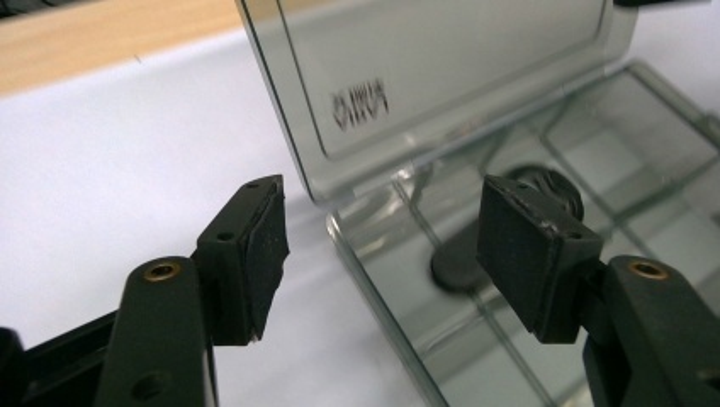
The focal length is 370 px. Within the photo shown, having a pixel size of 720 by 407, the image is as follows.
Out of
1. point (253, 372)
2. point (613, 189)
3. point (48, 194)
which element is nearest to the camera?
point (253, 372)

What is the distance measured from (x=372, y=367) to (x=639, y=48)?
0.956 feet

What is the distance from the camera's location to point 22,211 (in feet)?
0.605

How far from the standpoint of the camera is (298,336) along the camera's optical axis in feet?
0.554

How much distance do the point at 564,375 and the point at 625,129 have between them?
0.515ft

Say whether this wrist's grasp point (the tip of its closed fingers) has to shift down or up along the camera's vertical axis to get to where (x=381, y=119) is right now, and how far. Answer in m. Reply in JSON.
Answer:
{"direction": "up", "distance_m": 0.038}

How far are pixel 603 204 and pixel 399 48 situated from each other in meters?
0.149

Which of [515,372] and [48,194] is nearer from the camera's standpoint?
[515,372]

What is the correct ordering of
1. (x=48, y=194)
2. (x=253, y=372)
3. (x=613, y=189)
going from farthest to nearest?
(x=613, y=189) > (x=48, y=194) > (x=253, y=372)

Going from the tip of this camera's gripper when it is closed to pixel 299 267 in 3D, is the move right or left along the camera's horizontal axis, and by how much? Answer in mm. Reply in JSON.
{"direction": "left", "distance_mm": 40}

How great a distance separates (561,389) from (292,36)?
185 millimetres

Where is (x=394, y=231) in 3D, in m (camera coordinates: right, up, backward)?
(0.018, -0.014, -0.193)

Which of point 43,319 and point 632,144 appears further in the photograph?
point 632,144

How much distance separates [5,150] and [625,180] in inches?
13.74

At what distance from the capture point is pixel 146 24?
0.276 m

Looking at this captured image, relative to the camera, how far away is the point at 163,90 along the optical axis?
22.4 centimetres

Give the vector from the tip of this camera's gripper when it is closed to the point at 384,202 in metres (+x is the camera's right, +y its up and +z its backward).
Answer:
(0.003, 0.003, -0.088)

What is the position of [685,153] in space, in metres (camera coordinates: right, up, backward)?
(0.180, 0.028, -0.202)

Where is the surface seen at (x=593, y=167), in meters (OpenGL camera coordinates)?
(0.139, 0.022, -0.218)

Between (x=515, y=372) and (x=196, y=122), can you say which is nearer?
(x=515, y=372)

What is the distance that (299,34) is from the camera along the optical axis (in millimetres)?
126

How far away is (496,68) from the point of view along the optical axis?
0.588 ft

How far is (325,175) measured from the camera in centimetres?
15.7

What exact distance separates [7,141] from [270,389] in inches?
7.74

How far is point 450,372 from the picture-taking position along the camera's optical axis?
16.4 cm

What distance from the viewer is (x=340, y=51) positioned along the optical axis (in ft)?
0.448

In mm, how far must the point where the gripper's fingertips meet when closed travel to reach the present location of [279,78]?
62
